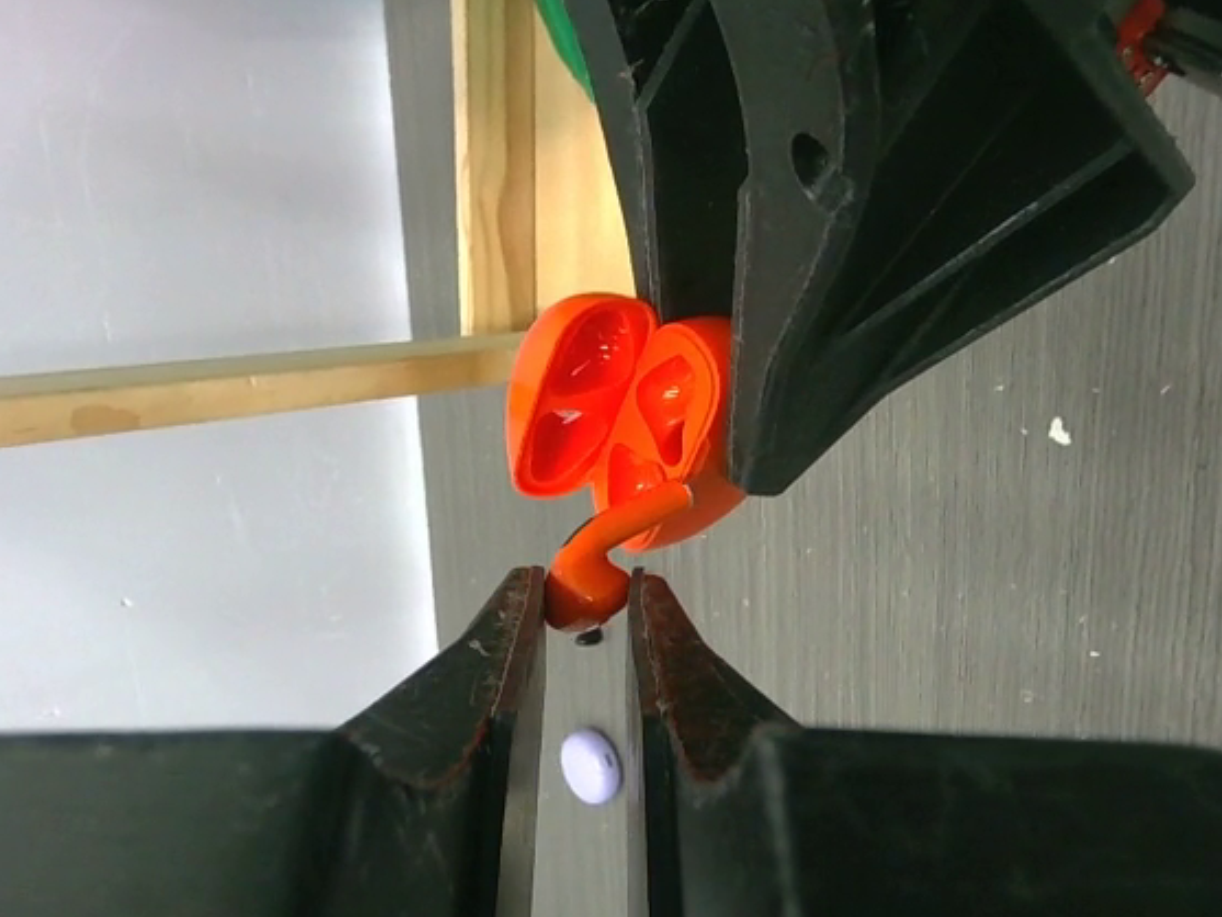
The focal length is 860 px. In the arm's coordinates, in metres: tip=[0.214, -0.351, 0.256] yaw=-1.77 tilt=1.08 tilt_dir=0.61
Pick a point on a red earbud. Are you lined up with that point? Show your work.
Red earbud: at (593, 575)
Going straight down, the gripper lands at: (698, 554)
Offset right in the picture ≈ 0.010 m, ignoring height (the point only appears left of the landing spot because of the viewpoint)
Offset up in the picture ≈ 0.005 m, ignoring height (the point only appears below the landing spot because of the viewpoint)
Picture right, in the arm's axes = (cos(yaw), sin(yaw)) = (cos(-1.77), sin(-1.77)) = (-0.198, -0.980)
Picture up, in the arm's axes = (-sin(yaw), cos(yaw)) = (0.980, -0.198)
Move = offset right × picture right + offset up × picture up = 0.010 × (-0.198, -0.980) + 0.005 × (0.980, -0.198) = (0.003, -0.011) m
Goal = tip + move = (0.214, -0.351) + (0.003, -0.011) = (0.217, -0.362) m
Length of the move = √(0.003² + (-0.011)²) = 0.011 m
Lined up (within 0.02 m)? 0.011 < 0.02, so yes
